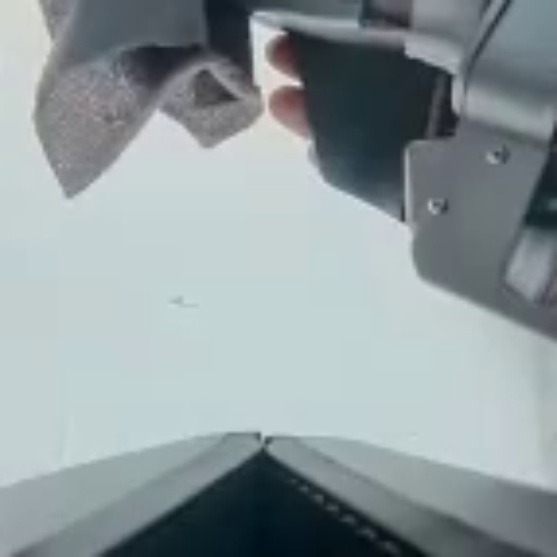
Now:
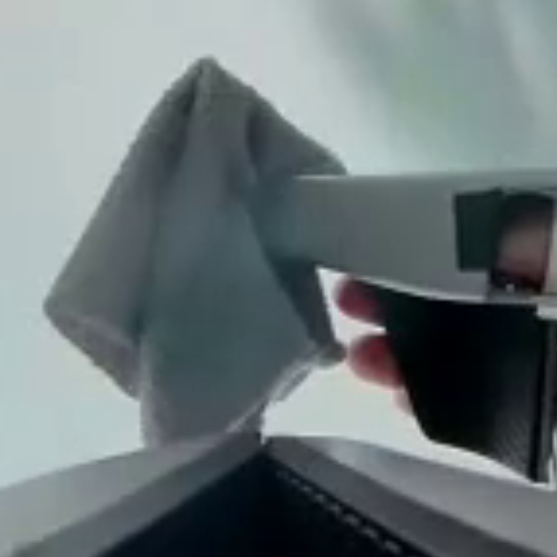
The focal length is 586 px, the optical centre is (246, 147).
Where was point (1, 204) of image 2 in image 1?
[131, 192]
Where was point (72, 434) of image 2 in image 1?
[171, 393]
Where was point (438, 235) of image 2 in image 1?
moved
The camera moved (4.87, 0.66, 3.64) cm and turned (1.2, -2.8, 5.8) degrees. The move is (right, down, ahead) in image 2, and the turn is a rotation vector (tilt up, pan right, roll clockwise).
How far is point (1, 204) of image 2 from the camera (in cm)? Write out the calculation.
Match in image 1: (131, 192)
Lens distortion: too large to triangulate
Depth by eye ≈ 18.2 cm
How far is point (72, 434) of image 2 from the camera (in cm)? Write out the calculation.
Match in image 1: (171, 393)
Lens distortion: too large to triangulate
Depth by eye ≈ 17.8 cm
